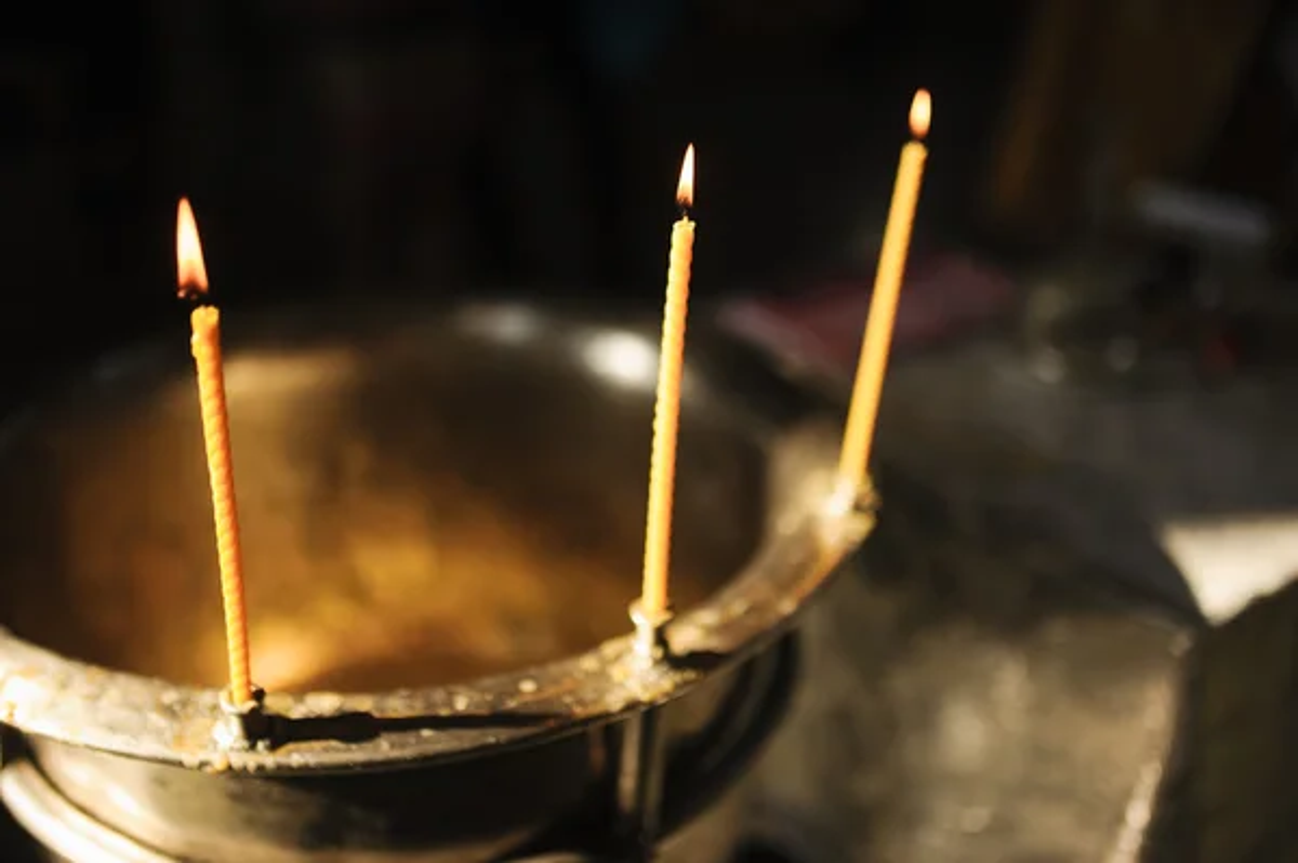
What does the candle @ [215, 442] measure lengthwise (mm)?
146 mm.
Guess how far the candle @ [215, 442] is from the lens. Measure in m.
0.556 m.
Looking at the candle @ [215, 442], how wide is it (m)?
0.006 m.
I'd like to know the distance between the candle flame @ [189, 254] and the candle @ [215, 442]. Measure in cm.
5.6 cm.
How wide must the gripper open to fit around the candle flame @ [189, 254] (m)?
0.007 m.
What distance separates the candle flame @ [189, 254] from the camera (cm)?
56.3 cm.
